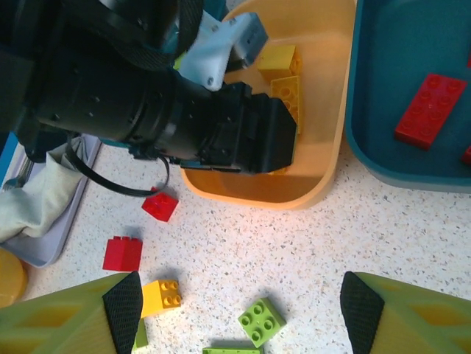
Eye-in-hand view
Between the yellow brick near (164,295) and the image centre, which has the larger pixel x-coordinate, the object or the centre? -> The centre.
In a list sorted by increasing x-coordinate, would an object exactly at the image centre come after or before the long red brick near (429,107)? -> Before.
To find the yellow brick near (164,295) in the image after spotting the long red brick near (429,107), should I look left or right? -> Left.
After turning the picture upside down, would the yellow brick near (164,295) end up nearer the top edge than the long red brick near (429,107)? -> Yes.
